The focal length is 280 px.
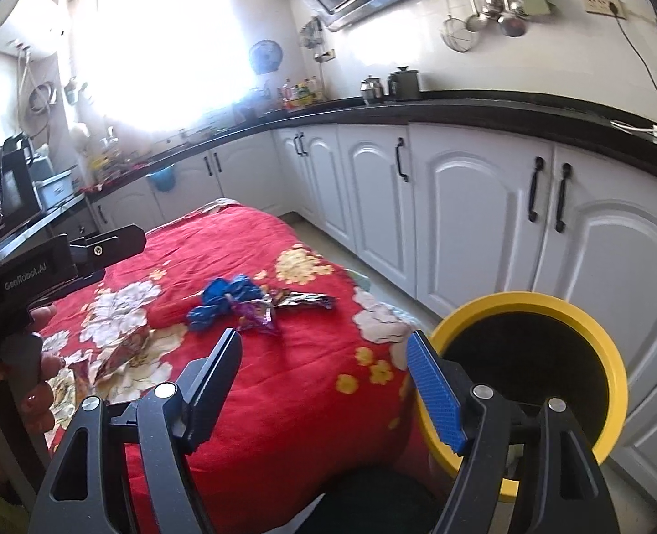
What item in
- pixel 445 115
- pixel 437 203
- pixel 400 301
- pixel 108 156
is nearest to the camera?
pixel 445 115

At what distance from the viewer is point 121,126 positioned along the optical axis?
152.5cm

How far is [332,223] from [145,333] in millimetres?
1190

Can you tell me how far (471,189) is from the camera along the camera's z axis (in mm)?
562

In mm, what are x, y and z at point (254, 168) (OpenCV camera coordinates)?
(-477, -637, 1690)

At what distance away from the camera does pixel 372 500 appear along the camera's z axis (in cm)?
20.1

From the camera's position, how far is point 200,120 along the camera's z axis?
5.996 feet

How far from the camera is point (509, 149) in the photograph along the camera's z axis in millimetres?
422

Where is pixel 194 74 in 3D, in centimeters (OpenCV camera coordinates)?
(-105.6, -153.1, 164.1)

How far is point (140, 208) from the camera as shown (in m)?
1.430

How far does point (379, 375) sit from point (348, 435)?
64 mm

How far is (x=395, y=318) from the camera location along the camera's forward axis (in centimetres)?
29.1

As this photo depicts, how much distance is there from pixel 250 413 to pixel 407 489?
18.5cm

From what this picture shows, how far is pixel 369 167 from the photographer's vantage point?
903 mm

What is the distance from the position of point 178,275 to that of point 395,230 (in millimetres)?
704

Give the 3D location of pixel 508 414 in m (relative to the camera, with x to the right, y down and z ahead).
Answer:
(0.052, 0.043, 0.061)

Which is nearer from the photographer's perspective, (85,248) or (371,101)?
(85,248)

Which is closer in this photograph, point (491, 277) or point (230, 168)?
point (491, 277)

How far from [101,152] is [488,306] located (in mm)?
2399

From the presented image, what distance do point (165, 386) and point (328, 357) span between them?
0.631 feet

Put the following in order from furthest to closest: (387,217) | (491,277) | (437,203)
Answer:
(387,217), (437,203), (491,277)

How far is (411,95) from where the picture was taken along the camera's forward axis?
1.103 metres

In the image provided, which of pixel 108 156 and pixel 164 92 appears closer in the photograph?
pixel 108 156
